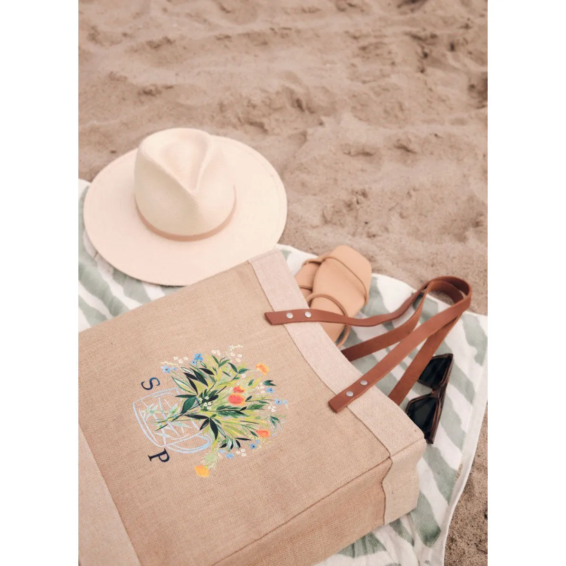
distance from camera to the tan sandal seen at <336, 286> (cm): 146
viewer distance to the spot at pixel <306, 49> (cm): 188
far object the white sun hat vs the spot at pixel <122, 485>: white sun hat
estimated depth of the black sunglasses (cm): 135
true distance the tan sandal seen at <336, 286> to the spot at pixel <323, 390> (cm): 28
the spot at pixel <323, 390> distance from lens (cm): 123
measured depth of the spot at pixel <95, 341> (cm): 125
